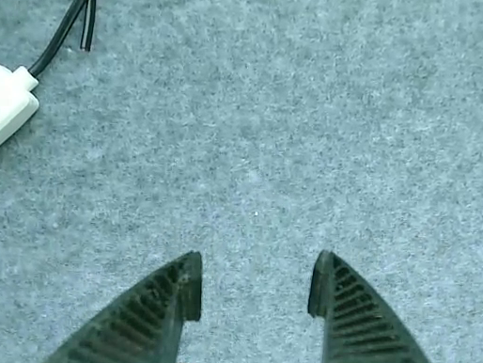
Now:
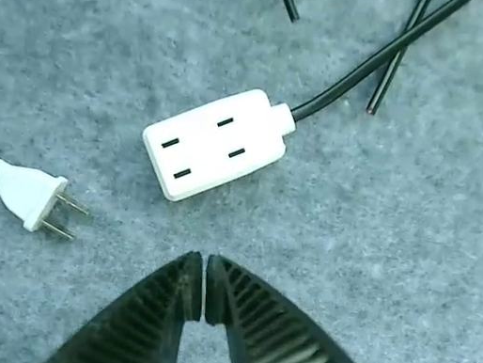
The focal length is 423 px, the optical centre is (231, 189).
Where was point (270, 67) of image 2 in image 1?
[6, 45]
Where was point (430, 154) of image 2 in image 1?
[150, 64]
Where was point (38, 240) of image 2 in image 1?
out of view
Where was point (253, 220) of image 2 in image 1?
[44, 159]
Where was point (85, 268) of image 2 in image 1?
out of view
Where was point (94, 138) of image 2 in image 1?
out of view
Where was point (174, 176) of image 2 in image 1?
out of view
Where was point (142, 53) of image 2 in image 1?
out of view
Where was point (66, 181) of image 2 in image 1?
out of view
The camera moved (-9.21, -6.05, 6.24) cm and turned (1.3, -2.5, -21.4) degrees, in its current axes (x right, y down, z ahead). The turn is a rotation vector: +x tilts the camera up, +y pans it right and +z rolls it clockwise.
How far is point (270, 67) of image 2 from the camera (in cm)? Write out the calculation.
In image 1: (6, 45)
Lens distortion: small
With the camera's turn undone = (6, 45) rotated by (-1.3, 2.5, 21.4) degrees = (94, -9)
Disparity in x = 94 - 270 = -176 px
Pixels from centre = 94 - 231 = -137 px
Depth = (focal length * move right - pixels from centre * move ahead) / disparity = (423 * (-9.21) - (-137) * 6.24) / (-176) = (-3895.83 - (-854.88)) / (-176) = -3040.95 / (-176) = 17.3 cm
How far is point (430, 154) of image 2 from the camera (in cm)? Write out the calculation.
In image 1: (150, 64)
Lens distortion: small
With the camera's turn undone = (150, 64) rotated by (-1.3, 2.5, 21.4) degrees = (218, 57)
Disparity in x = 218 - 430 = -212 px
Pixels from centre = 218 - 231 = -13 px
Depth = (focal length * move right - pixels from centre * move ahead) / disparity = (423 * (-9.21) - (-13) * 6.24) / (-212) = (-3895.83 - (-81.12)) / (-212) = -3814.71 / (-212) = 18.0 cm
